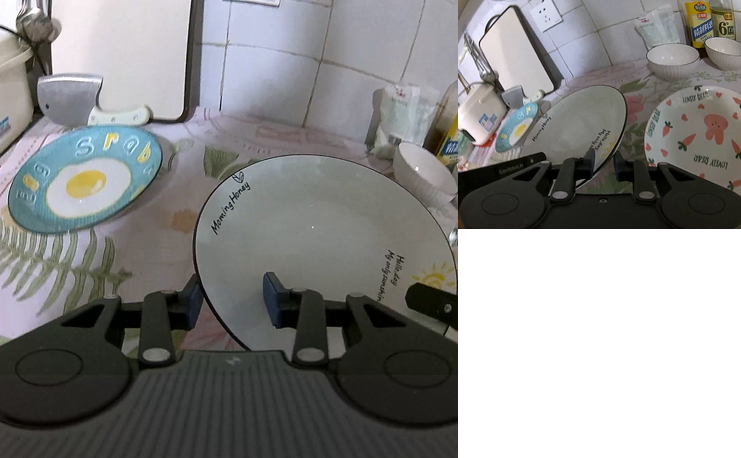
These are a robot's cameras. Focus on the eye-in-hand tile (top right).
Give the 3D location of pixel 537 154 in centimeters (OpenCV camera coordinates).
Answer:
(-8.3, 5.3, 17.8)

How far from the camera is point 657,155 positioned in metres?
0.18

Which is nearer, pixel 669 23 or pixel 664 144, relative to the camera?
pixel 664 144

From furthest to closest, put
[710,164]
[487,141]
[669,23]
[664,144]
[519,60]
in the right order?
[487,141] > [519,60] > [669,23] > [664,144] > [710,164]

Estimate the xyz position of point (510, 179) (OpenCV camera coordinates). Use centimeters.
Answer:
(-4.7, 3.4, 6.1)

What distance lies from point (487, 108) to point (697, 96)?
70.4cm

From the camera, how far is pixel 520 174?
7.2 centimetres

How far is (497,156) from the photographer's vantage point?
0.39 m

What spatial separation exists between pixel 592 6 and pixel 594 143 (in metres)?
0.38

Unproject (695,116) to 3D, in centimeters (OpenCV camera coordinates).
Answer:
(15.8, 0.1, 20.2)

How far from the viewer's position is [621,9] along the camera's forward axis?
1.083 ft

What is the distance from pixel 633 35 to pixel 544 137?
36.7cm

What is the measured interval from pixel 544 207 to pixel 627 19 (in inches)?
17.56

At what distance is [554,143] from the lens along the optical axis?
0.22 m

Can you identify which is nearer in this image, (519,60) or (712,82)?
(712,82)

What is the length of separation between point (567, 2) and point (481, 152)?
666 mm

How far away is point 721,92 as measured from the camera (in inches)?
7.21

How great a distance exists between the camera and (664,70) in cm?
25.7

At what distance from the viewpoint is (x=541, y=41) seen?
429 millimetres

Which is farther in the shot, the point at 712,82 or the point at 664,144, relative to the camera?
the point at 712,82

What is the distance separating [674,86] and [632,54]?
0.20 meters

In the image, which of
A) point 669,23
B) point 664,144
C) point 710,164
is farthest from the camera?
point 669,23

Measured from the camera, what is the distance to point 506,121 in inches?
18.10
